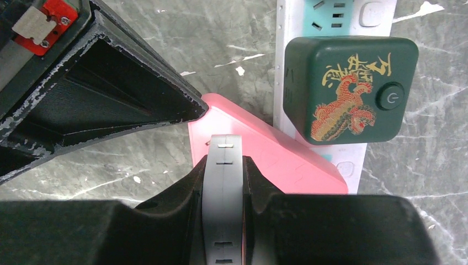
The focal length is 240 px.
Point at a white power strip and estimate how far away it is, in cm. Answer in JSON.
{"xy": [372, 13], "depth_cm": 16.2}
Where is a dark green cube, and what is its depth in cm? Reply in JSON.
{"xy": [350, 73], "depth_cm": 12.6}
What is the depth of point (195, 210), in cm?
9.5
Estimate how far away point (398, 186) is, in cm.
27.0
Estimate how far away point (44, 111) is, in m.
0.10
